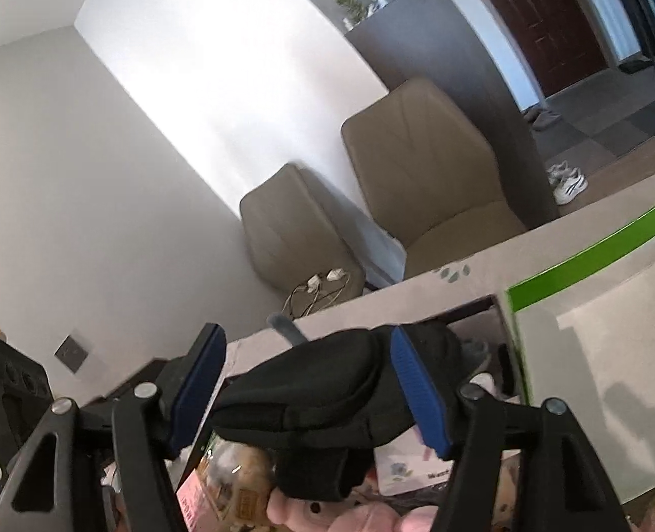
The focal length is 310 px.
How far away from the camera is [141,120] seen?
1.116 meters

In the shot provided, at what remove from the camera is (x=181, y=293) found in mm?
1053

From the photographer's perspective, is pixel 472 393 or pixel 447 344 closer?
pixel 472 393

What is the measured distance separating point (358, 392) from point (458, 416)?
99 millimetres

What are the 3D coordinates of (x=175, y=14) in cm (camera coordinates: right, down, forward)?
(-60.0, -100.8, 82.3)

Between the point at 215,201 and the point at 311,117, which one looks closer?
the point at 311,117

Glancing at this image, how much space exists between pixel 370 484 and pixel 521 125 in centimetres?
116.1

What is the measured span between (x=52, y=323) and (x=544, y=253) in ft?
3.707

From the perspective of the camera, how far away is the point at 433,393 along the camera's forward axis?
0.083 m

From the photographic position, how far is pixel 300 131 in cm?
109.4

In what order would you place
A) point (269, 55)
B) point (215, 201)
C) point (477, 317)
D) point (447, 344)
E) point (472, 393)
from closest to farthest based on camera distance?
point (472, 393) < point (447, 344) < point (477, 317) < point (269, 55) < point (215, 201)

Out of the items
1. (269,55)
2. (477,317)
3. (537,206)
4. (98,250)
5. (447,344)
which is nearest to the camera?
(447,344)

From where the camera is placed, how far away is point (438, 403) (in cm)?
7.9

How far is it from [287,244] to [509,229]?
0.851 m

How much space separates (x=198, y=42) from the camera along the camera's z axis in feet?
2.969

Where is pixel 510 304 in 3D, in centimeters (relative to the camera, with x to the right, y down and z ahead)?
(15.8, 3.5, 23.2)

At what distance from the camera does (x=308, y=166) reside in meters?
1.183

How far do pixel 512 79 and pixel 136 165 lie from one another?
2.654 m

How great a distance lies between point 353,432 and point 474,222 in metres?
0.923

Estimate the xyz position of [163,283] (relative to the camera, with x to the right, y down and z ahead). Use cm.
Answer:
(-58.7, 7.0, 100.4)

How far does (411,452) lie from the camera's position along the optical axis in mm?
147

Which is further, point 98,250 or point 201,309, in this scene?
point 201,309

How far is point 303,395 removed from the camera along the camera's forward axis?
0.176 m
